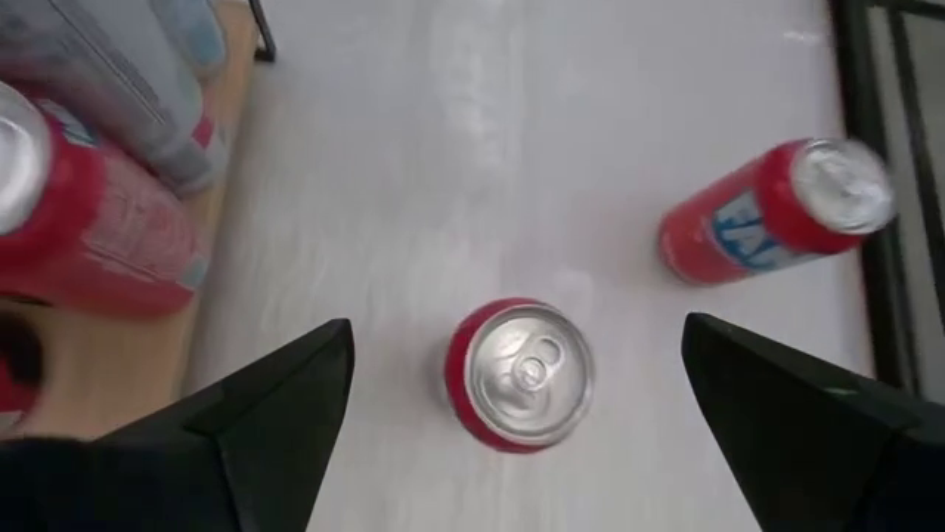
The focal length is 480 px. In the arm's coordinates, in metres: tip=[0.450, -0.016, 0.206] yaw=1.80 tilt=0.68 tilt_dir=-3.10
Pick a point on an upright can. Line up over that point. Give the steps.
Upright can: at (519, 373)
Spot straight below the gripper: (463, 377)
Gap right in the picture ≈ 0.022 m
Gap up in the picture ≈ 0.002 m
Picture right, in the arm's axes = (cos(yaw), sin(yaw)) = (cos(1.80), sin(1.80)) = (-0.227, 0.974)
Picture up, in the arm's axes = (-sin(yaw), cos(yaw)) = (-0.974, -0.227)
Move = gap right × picture right + gap up × picture up = 0.022 × (-0.227, 0.974) + 0.002 × (-0.974, -0.227) = (-0.007, 0.021) m
Target = tip + move = (0.450, -0.016) + (-0.007, 0.021) = (0.443, 0.005) m
Length of the move = √((-0.007)² + 0.021²) = 0.022 m
Lined up before moving (within 0.02 m)? 0.022 ≥ 0.02, so no
